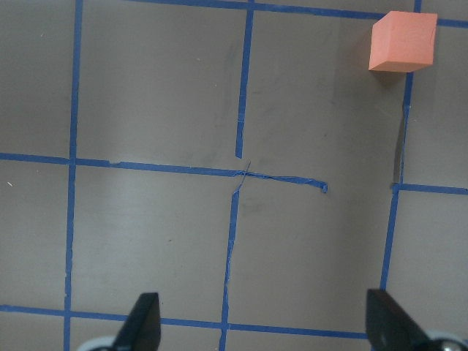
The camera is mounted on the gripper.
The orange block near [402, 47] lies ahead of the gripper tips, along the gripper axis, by 28.9 centimetres.
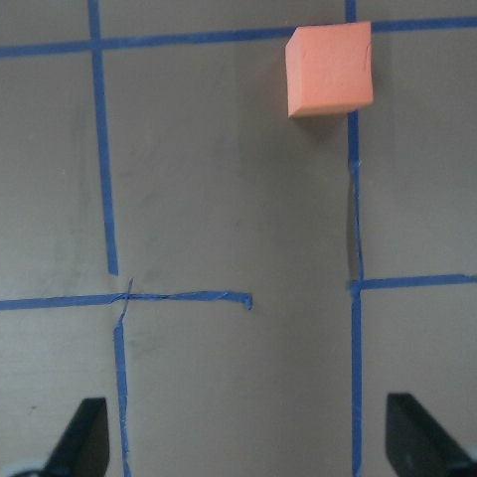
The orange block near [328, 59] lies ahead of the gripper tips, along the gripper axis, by 23.0 centimetres.
